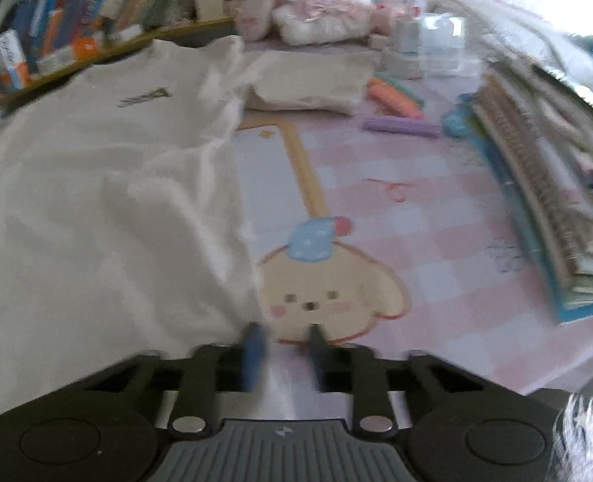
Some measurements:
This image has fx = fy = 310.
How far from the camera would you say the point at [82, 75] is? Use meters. 0.433 m
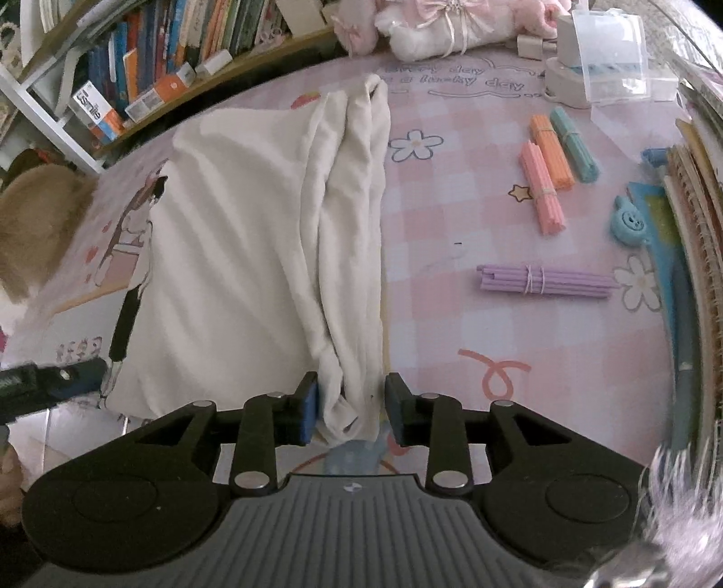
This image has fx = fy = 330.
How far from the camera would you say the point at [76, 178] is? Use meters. 0.499 m
